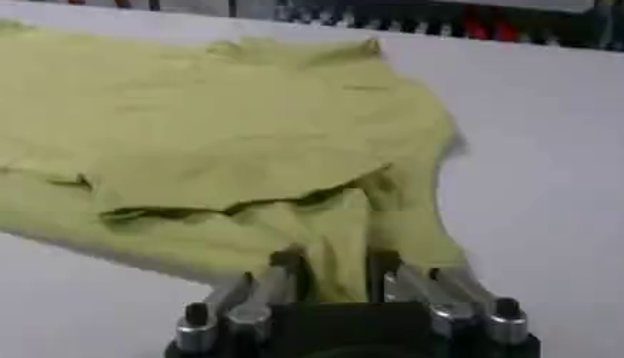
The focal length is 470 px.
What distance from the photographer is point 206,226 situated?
0.849 feet

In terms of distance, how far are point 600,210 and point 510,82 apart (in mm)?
205

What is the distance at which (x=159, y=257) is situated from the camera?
241 millimetres

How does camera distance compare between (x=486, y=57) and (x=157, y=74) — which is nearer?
(x=157, y=74)

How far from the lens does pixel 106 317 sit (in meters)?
0.209

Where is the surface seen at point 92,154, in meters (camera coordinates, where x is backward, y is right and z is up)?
(-0.323, -0.149, 0.017)

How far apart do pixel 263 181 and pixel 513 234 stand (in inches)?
5.73

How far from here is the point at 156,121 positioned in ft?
1.207

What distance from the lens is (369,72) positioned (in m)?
0.460

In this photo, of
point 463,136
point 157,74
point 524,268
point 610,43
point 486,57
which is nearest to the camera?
point 524,268

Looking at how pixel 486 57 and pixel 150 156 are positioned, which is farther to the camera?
pixel 486 57

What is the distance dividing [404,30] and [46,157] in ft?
3.987

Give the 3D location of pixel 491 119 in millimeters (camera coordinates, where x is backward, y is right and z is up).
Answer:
(-380, 147, 49)

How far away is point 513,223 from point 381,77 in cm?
22.4

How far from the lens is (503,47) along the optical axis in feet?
1.766

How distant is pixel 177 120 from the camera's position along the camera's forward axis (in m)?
0.370

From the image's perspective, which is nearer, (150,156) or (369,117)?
(150,156)

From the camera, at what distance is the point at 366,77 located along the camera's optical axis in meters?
0.448

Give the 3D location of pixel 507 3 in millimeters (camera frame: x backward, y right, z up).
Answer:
(-1168, 497, 446)

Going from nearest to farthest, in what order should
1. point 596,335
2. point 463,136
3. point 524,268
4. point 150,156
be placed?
1. point 596,335
2. point 524,268
3. point 150,156
4. point 463,136

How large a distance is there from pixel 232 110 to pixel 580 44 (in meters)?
1.182

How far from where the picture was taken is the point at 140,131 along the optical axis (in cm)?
35.3

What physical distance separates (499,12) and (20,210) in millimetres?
1366
